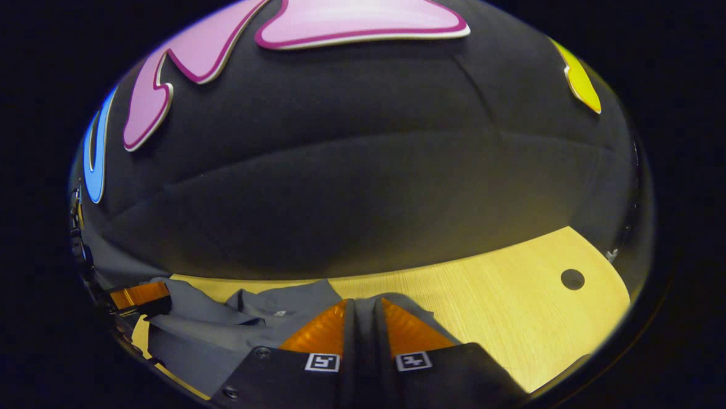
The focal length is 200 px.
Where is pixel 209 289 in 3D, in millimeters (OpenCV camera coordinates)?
(-337, 203, 295)

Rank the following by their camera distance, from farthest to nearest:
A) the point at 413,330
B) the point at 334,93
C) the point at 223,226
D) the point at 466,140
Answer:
the point at 223,226
the point at 466,140
the point at 334,93
the point at 413,330

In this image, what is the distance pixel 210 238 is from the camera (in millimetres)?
206

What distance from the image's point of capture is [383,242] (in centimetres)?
23.2

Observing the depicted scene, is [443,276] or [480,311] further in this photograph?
[443,276]

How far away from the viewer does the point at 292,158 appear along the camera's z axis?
14.7cm

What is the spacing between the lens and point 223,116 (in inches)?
4.40

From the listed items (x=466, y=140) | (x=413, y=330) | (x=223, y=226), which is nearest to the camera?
(x=413, y=330)

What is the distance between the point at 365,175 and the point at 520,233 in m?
0.291

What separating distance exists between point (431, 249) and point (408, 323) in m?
0.171

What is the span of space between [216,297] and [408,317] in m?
0.388

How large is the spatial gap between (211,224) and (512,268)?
17.70 inches

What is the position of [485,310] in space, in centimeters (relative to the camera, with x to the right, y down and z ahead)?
(16.7, 15.8, 19.1)

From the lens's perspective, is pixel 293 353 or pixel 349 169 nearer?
pixel 293 353

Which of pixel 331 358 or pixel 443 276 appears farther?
pixel 443 276

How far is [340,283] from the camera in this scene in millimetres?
296

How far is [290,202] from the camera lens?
17.7 cm

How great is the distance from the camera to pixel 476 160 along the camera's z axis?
15.9 centimetres

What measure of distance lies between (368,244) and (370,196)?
0.268 feet

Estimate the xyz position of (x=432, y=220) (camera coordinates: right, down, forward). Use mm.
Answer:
(78, 19, 209)

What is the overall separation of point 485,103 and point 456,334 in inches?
11.00

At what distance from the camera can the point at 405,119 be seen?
0.132 meters

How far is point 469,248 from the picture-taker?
0.264 metres
